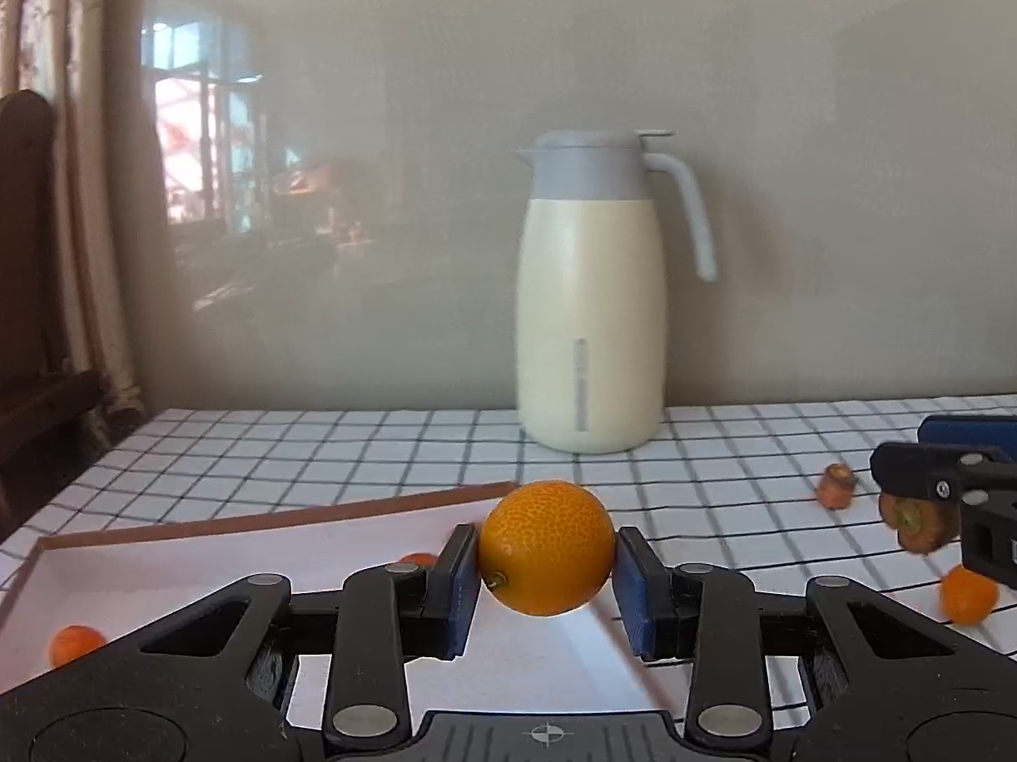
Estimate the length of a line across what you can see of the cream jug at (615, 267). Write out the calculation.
True size ≈ 26.6 cm
Opposite edges: (613, 452), (618, 131)
Apparent size = √((618 − 613)² + (452 − 131)²) = 321 px
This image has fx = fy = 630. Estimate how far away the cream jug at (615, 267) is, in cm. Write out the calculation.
Depth = focal length × true size ÷ apparent size = 630 × 26.6 ÷ 321 = 52.2 cm
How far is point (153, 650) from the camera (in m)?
0.070
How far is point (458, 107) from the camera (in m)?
0.570
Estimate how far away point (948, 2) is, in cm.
50.9
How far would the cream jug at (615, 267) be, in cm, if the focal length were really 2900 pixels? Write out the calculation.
Depth = focal length × true size ÷ apparent size = 2900 × 26.6 ÷ 321 = 240.3 cm
